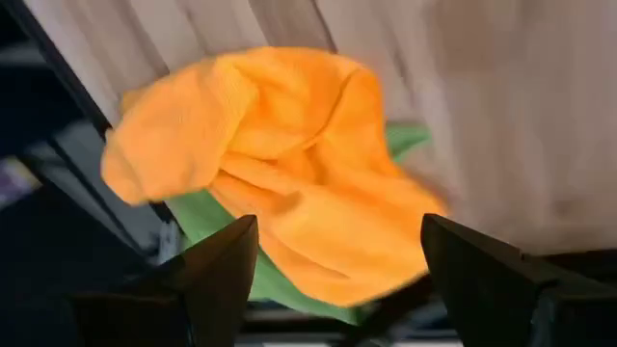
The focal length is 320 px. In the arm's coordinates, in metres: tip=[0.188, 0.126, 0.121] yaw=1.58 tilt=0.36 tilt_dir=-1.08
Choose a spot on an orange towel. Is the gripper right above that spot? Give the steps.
Orange towel: at (288, 165)
Going straight down, the gripper lands at: (389, 111)
Error right in the image ≈ -0.059 m
Error up in the image ≈ -0.030 m
Image right, in the arm's axes = (cos(yaw), sin(yaw)) = (cos(1.58), sin(1.58)) = (-0.009, 1.000)
Image up, in the arm's axes = (-sin(yaw), cos(yaw)) = (-1.000, -0.009)
Move = error right · image right + error up · image up = -0.059 · (-0.009, 1.000) + (-0.030) · (-1.000, -0.009) = (0.031, -0.059) m
Target = tip + move = (0.188, 0.126) + (0.031, -0.059) = (0.219, 0.067) m
Length of the move = √(0.031² + (-0.059)²) = 0.067 m
Lined up (within 0.02 m)? 0.067 ≥ 0.02, so no
